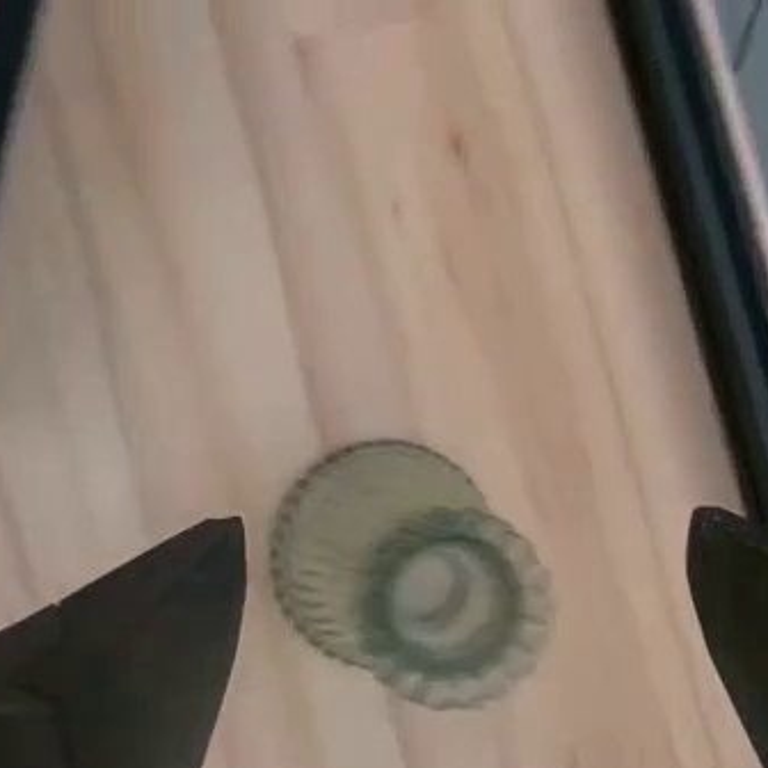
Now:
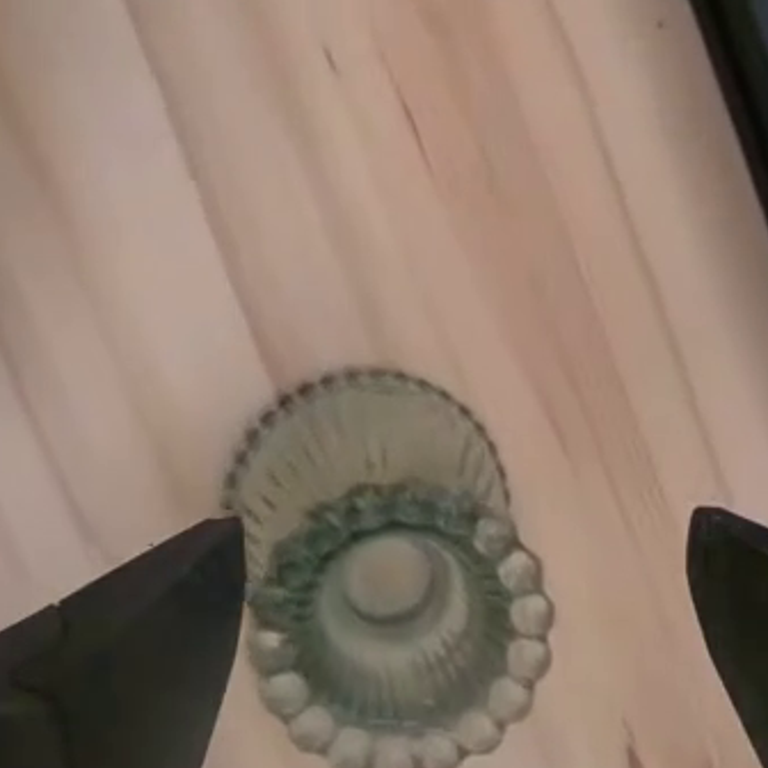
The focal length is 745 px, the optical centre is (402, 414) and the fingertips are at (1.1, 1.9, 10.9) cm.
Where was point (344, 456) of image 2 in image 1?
[375, 504]
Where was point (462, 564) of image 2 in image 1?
[488, 573]
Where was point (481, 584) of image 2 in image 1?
[502, 588]
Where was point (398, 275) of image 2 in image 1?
[428, 373]
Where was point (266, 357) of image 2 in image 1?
[319, 424]
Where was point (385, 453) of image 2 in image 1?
[407, 506]
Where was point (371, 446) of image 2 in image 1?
[397, 500]
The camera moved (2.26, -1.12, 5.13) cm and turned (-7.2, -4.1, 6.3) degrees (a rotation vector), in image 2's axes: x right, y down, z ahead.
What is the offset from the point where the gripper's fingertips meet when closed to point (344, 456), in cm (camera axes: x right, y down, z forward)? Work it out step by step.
In image 1: (375, 504)
Lens distortion: small
Without the rotation = (375, 504) rotated by (7.2, 4.1, -6.3) degrees = (433, 410)
Shift in x = 433 - 344 = 89 px
Pixels from centre = 433 - 402 = 31 px
Depth = (focal length · move right - pixels from centre · move ahead) / shift = (745 · 2.26 - 31 · 5.13) / 89 = (1683.7 - 159.03) / 89 = 1524.67 / 89 = 17.1 cm
Right of the camera = (x - centre x) · depth / focal length = (344 - 402) · 17.1 / 745 = -1.3 cm
Down from the camera = (y - centre y) · depth / focal length = (456 - 414) · 17.1 / 745 = 1.0 cm
From the fingertips = (right, down, depth) - fingertips = (-1.3, 1.0, 17.1) - (1.1, 1.9, 10.9) = (-2.4, -0.9, 6.2) cm
Between the fingers? no
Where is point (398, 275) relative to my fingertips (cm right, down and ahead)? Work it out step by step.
In image 1: (428, 373)
Lens distortion: small
Without the rotation = (428, 373) rotated by (7.2, 4.1, -6.3) degrees = (472, 272)
Shift in x = 472 - 398 = 74 px
Pixels from centre = 472 - 402 = 70 px
Depth = (focal length · move right - pixels from centre · move ahead) / shift = (745 · 2.26 - 70 · 5.13) / 74 = (1683.7 - 359.1) / 74 = 1324.6 / 74 = 17.9 cm
Right of the camera = (x - centre x) · depth / focal length = (398 - 402) · 17.9 / 745 = -0.1 cm
Down from the camera = (y - centre y) · depth / focal length = (275 - 414) · 17.9 / 745 = -3.3 cm
From the fingertips = (right, down, depth) - fingertips = (-0.1, -3.3, 17.9) - (1.1, 1.9, 10.9) = (-1.2, -5.2, 7.0) cm
Between the fingers? no
